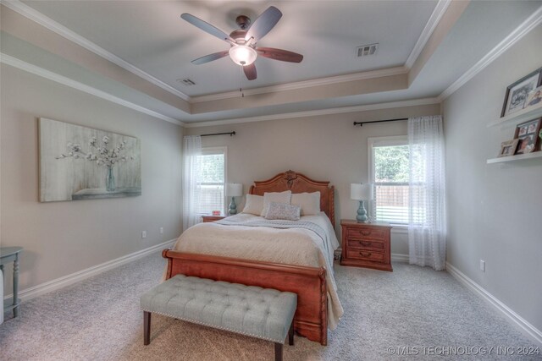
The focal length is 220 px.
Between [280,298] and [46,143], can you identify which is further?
[46,143]

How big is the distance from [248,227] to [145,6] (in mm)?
2350

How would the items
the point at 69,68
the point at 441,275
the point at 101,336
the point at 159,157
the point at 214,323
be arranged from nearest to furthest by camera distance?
1. the point at 214,323
2. the point at 101,336
3. the point at 69,68
4. the point at 441,275
5. the point at 159,157

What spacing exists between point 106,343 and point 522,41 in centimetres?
441

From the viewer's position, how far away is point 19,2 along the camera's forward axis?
1929 mm

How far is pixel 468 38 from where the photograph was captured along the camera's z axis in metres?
2.05

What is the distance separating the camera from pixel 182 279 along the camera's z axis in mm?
2041

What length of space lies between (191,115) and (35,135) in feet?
7.35

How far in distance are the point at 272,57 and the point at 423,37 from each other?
5.46 feet

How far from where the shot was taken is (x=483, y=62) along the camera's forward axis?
7.86 ft

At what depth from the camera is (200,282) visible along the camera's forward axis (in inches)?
77.6

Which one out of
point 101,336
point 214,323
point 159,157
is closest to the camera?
point 214,323

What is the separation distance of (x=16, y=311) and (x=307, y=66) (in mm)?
4255

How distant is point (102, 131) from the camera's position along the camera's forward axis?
327 centimetres

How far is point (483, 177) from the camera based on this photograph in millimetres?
2482

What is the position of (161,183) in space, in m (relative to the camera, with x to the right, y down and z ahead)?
(-2.19, 0.05, 4.41)

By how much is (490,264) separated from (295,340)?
7.39ft

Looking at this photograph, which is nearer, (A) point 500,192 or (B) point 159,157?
(A) point 500,192

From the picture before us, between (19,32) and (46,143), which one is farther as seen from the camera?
(46,143)

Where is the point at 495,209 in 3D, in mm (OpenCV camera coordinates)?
(2345, 300, 2301)

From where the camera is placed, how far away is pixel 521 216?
77.8 inches

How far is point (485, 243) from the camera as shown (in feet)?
8.04

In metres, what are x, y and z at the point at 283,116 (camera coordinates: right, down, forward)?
(0.24, -1.25, 4.27)
